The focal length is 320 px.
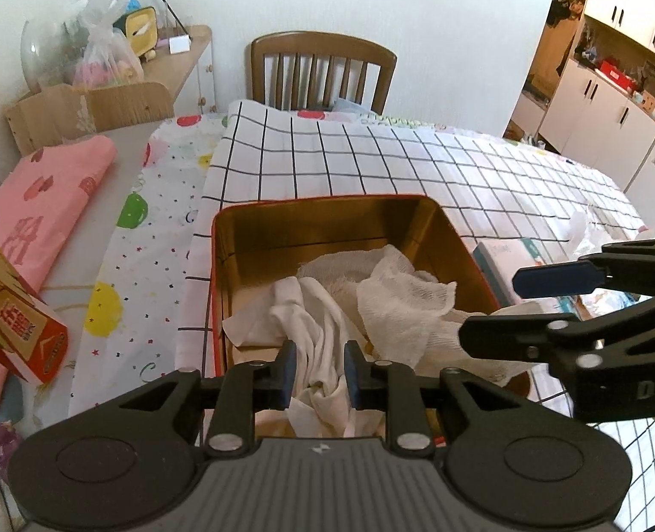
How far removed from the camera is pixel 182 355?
214 mm

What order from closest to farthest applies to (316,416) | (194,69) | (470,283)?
1. (316,416)
2. (470,283)
3. (194,69)

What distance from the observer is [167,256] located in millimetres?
271

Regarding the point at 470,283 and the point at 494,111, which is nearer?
the point at 470,283

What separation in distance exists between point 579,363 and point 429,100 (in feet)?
4.329

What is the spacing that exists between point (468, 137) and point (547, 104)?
254.3cm

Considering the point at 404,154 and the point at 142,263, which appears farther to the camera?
the point at 404,154

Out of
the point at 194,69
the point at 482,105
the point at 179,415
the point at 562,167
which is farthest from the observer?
the point at 482,105

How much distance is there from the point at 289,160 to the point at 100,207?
0.234 meters

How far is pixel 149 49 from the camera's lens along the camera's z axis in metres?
0.591

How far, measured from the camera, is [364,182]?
365 mm

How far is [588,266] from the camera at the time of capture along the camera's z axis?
0.450ft

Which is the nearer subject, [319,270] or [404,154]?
[319,270]

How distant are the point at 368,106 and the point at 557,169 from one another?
2.244 ft

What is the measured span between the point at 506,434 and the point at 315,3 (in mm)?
1141

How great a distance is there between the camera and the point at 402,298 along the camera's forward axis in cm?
20.6

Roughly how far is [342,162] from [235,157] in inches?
5.15

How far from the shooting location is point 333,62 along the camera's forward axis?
88.8 centimetres

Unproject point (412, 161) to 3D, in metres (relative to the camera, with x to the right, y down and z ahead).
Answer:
(0.116, -0.143, 0.411)

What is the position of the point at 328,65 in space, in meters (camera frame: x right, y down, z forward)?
(0.008, -0.657, 0.903)

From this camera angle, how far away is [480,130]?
128.0 cm

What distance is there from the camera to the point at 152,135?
357 mm

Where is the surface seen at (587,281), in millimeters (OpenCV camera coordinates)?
(149, 8, 138)
